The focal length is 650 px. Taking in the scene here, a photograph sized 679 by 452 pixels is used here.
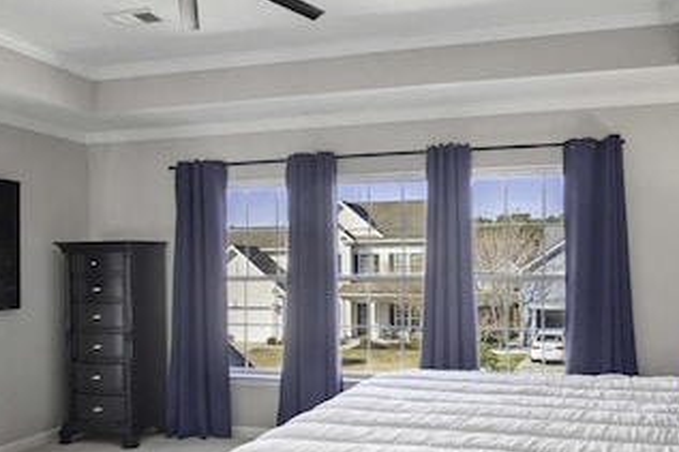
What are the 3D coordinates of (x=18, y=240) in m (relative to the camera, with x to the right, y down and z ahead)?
(-2.30, 0.12, 4.91)

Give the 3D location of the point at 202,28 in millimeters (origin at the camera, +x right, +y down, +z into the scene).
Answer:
(-831, -1209, 4194)

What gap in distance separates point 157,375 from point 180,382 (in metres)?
0.27

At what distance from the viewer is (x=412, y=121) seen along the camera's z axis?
4.85m

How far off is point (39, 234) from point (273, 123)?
1.97 m

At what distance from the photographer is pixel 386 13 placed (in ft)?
12.8

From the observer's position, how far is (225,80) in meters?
4.71

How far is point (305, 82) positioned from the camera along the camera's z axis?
451 centimetres

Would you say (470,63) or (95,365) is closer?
(470,63)

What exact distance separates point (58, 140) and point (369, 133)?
251 centimetres

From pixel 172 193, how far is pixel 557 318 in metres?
3.21

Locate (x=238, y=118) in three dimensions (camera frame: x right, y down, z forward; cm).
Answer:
(-76, -81, 516)

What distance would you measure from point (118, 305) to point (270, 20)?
2.43m

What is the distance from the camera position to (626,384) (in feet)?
9.14

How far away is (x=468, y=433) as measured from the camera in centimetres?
208

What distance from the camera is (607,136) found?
4323mm

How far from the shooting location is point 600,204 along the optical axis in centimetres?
427

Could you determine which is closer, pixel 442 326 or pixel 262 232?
pixel 442 326

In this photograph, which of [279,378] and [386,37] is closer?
[386,37]

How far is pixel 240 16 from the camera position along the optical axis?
3.97 metres

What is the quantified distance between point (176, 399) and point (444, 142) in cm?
288
